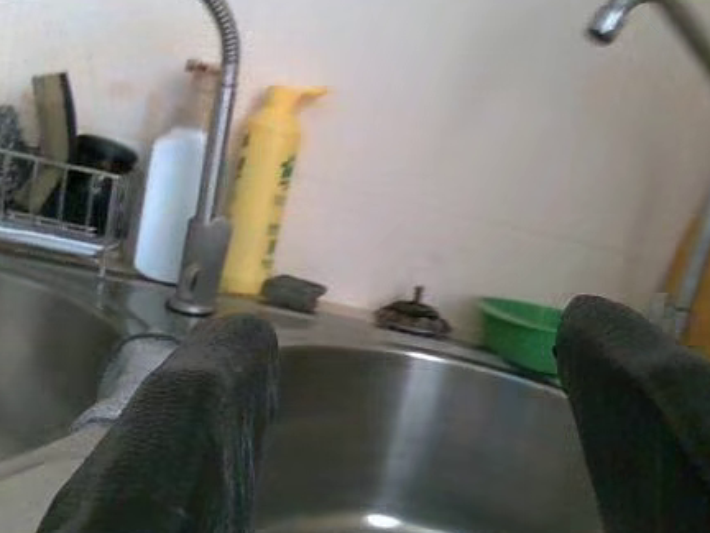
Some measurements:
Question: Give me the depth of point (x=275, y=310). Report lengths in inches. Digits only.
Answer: 23.5

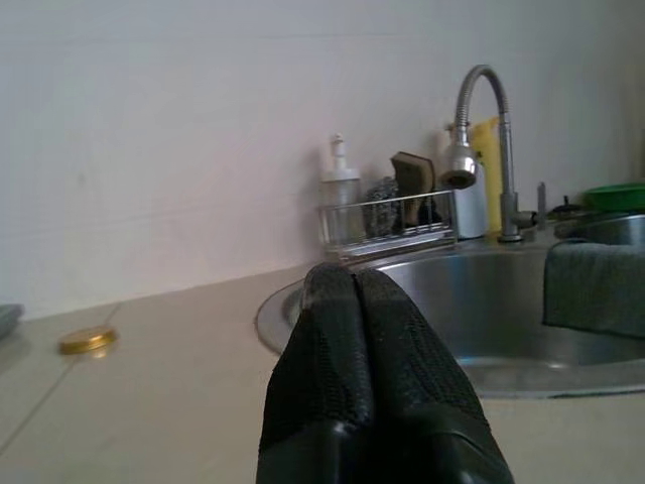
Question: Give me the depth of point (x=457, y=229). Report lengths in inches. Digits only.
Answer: 26.3

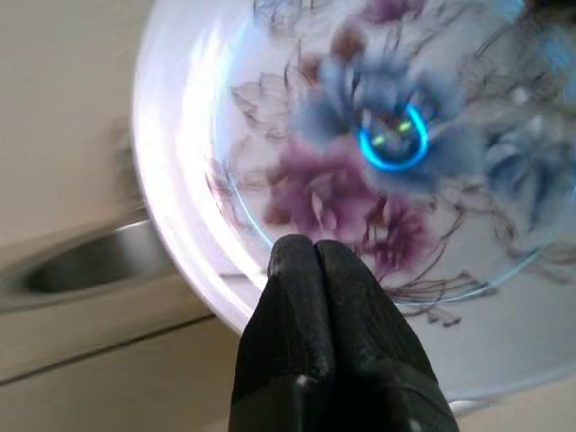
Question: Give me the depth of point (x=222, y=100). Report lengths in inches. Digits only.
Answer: 6.1

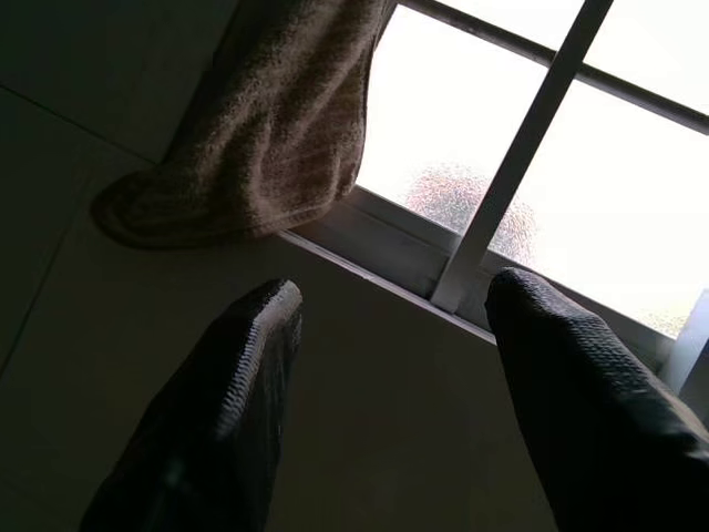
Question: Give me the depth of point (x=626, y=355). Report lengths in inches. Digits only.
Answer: 2.6

